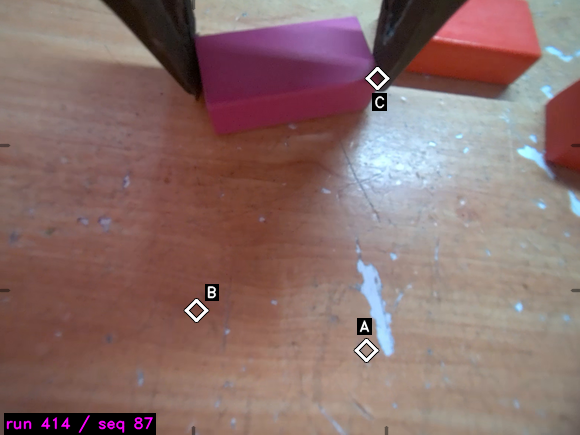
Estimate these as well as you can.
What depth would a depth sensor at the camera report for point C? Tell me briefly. About 3.5 inches from the camera.
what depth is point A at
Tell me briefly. 3.1 inches, roughly.
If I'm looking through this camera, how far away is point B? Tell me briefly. About 3.0 inches.
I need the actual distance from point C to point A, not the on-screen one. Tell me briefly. Close to 3.4 inches.
